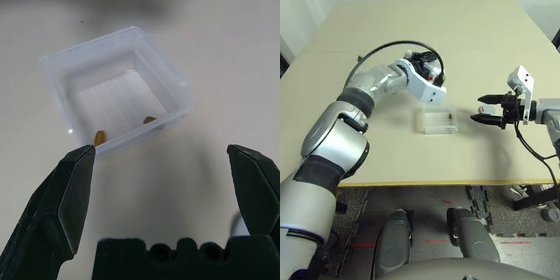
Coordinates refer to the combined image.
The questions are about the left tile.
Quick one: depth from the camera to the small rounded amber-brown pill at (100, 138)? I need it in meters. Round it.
0.21 m.
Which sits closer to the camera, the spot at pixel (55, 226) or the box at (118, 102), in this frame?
The spot at pixel (55, 226).
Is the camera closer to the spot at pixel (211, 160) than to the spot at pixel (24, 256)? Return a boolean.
False
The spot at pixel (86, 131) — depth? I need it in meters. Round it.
0.22 m.
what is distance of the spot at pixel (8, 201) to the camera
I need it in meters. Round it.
0.19 m.
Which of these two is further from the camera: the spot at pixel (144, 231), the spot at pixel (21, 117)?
The spot at pixel (21, 117).
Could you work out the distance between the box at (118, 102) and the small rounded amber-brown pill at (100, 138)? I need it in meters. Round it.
0.05 m.
